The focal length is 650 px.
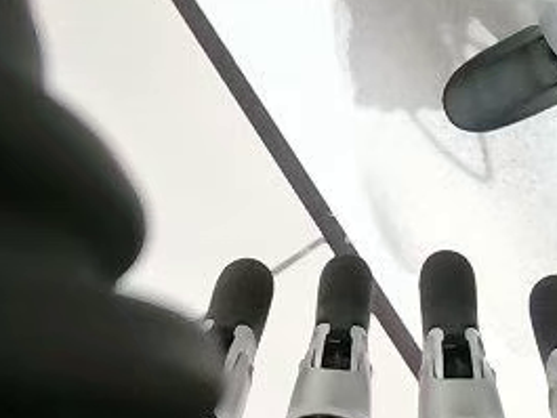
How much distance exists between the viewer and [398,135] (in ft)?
1.939

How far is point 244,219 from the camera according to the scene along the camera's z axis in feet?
1.558

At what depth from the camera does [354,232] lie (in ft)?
2.037

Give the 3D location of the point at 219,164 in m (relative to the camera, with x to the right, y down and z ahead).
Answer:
(-0.041, -0.032, 0.491)

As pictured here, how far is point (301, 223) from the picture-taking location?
543 millimetres

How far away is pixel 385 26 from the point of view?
583 millimetres

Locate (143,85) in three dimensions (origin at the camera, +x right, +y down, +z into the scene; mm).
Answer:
(-89, -83, 471)

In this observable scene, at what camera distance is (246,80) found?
0.620m

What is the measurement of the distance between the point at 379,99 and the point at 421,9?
0.271ft

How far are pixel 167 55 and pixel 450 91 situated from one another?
0.229 m

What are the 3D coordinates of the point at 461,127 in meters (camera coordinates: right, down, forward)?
(0.158, -0.071, 0.556)

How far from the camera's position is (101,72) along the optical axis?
1.447ft

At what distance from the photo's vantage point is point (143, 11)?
53.5 centimetres

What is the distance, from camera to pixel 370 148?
0.602m
